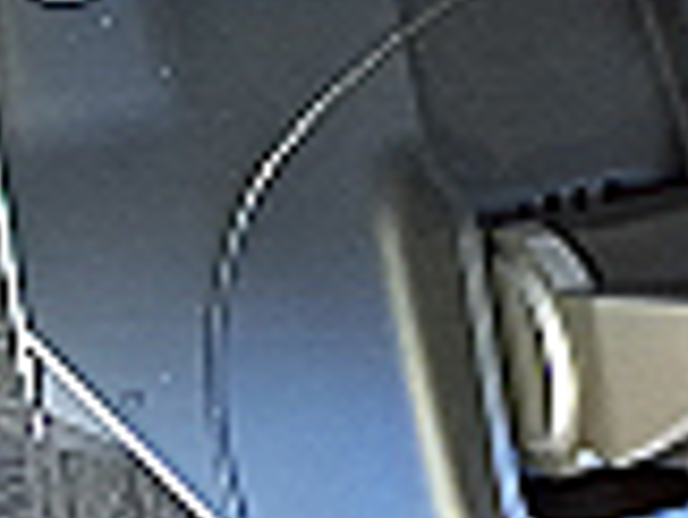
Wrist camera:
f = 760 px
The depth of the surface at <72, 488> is 0.65 m.
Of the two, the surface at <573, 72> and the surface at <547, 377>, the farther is the surface at <573, 72>.
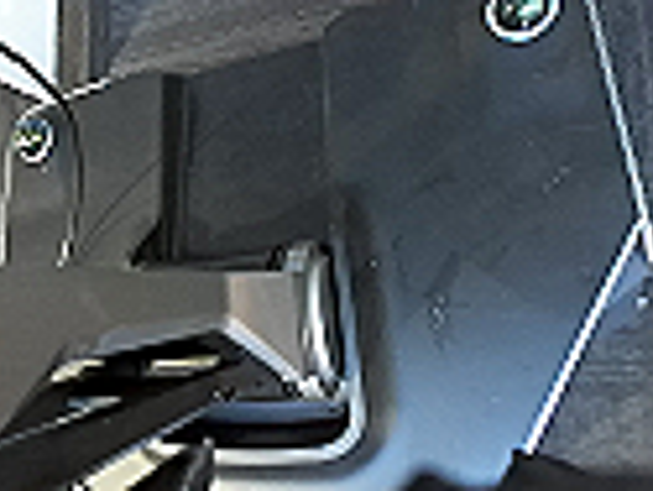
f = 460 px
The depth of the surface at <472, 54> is 0.41 m.
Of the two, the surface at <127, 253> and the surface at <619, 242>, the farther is the surface at <127, 253>.
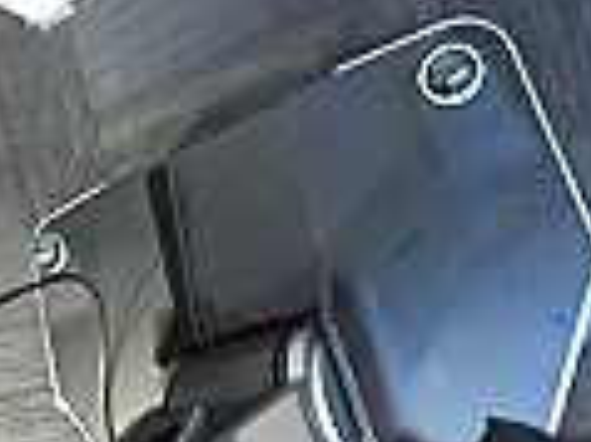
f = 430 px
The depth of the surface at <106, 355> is 0.54 m.
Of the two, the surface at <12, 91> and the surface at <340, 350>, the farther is the surface at <12, 91>.
